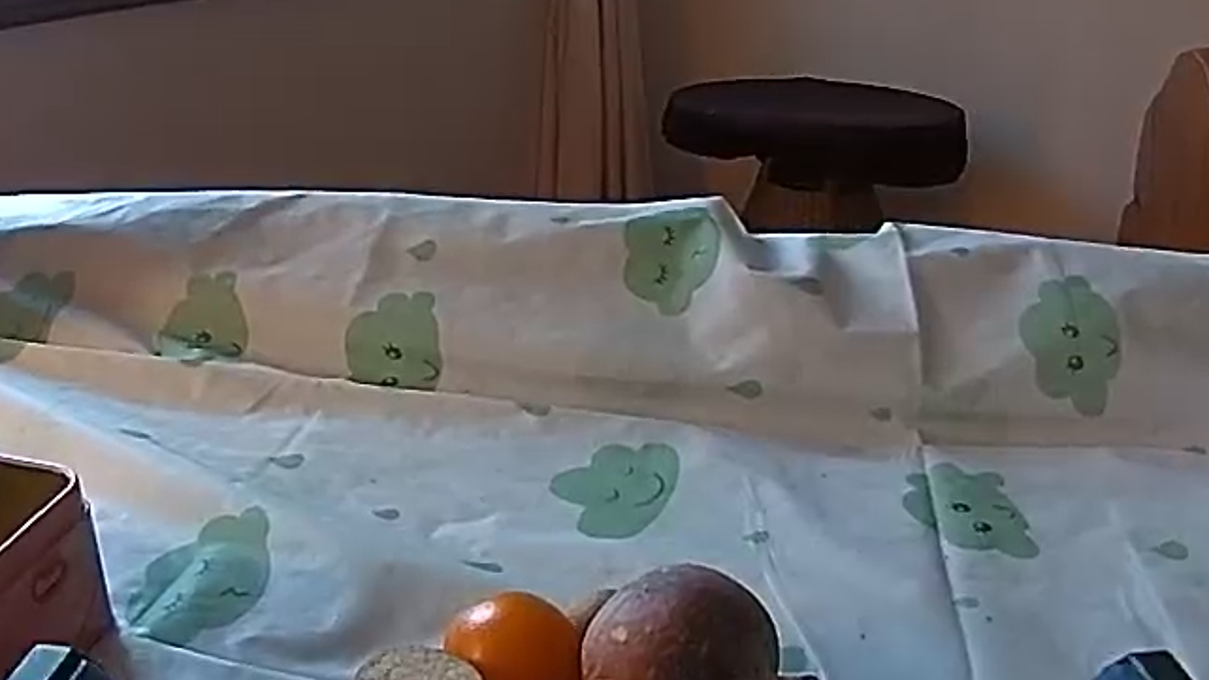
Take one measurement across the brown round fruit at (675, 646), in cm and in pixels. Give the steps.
Real size: about 4.7 cm
Edge pixels: (583, 654), (778, 638)
Size in pixels = sqrt((778 - 583)^2 + (654 - 638)^2) = 196 px
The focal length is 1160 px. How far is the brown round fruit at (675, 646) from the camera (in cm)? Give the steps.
Depth = focal length * real size / size in pixels = 1160 * 4.7 / 196 = 27.8 cm
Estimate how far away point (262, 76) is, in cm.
177.7
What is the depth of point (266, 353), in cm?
50.0
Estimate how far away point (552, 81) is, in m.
2.511
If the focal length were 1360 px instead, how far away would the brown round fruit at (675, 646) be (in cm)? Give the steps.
Depth = focal length * real size / size in pixels = 1360 * 4.7 / 196 = 32.6 cm
